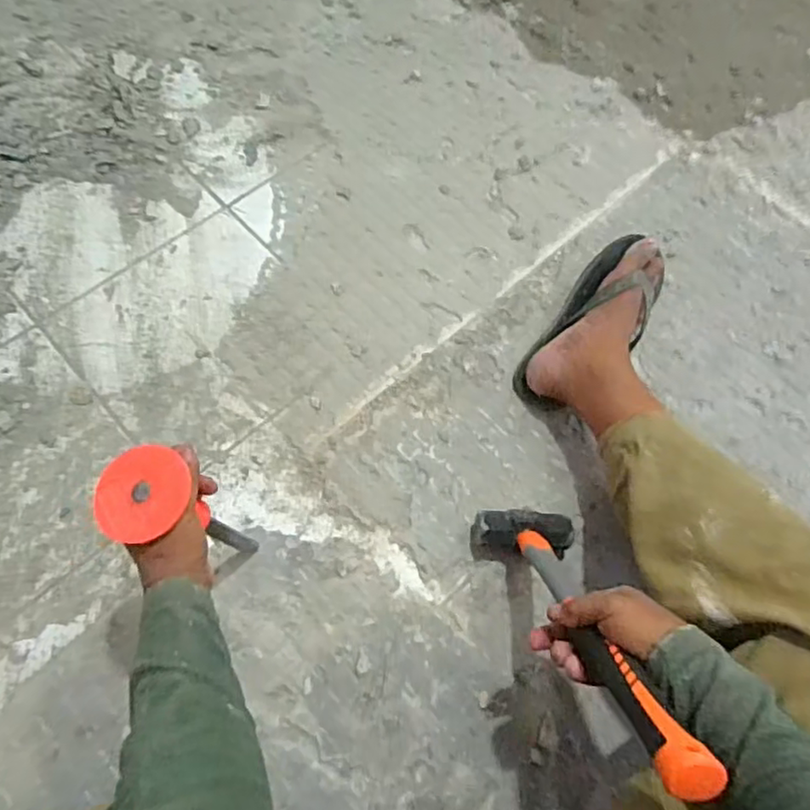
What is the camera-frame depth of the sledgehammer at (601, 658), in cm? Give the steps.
Edge pixels: (504, 510), (725, 791)
True size across the line of sight ~ 30.6 cm
Size in pixels = sqrt((725 - 504)**2 + (791 - 510)**2) = 357 px
Focal length ~ 630 px
Distance from the camera = focal length * true size / size in pixels = 630 * 30.6 / 357 = 54.0 cm
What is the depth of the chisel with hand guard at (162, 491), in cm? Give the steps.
Edge pixels: (99, 531), (254, 540)
True size across the line of sight ~ 14.5 cm
Size in pixels = sqrt((254 - 99)**2 + (540 - 531)**2) = 155 px
Distance from the camera = focal length * true size / size in pixels = 630 * 14.5 / 155 = 58.9 cm
